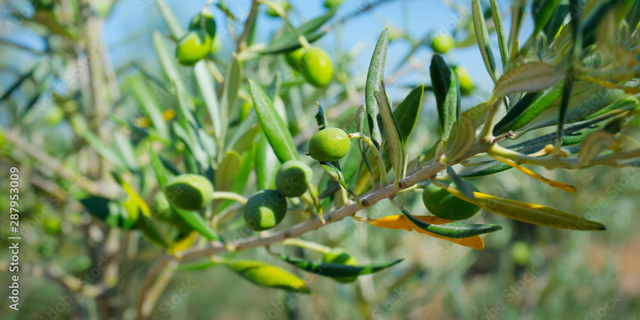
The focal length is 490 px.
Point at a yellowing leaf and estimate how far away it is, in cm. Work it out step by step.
Position in the image: (429, 219)
Endpoints: (368, 221), (484, 242)
Apparent size = √((484 - 368)² + (242 - 221)²) = 118 px
Physical size ≈ 4.8 cm
Depth = focal length × physical size / apparent size = 490 × 4.8 / 118 = 19.9 cm
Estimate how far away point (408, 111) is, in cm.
20.5
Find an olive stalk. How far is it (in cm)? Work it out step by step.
Position in the image: (375, 154)
Endpoints: (359, 132), (388, 182)
Apparent size = √((388 - 359)² + (182 - 132)²) = 58 px
Physical size ≈ 2.1 cm
Depth = focal length × physical size / apparent size = 490 × 2.1 / 58 = 17.7 cm
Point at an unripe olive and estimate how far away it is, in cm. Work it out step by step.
Position in the image: (448, 203)
Endpoints: (422, 195), (477, 211)
Apparent size = √((477 - 422)² + (211 - 195)²) = 57 px
Physical size ≈ 2.2 cm
Depth = focal length × physical size / apparent size = 490 × 2.2 / 57 = 18.9 cm
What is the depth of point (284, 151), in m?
0.224
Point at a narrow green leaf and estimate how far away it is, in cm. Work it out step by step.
Position in the image: (335, 267)
Endpoints: (278, 256), (399, 262)
Apparent size = √((399 - 278)² + (262 - 256)²) = 121 px
Physical size ≈ 5.8 cm
Depth = focal length × physical size / apparent size = 490 × 5.8 / 121 = 23.5 cm
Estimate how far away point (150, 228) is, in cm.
27.3
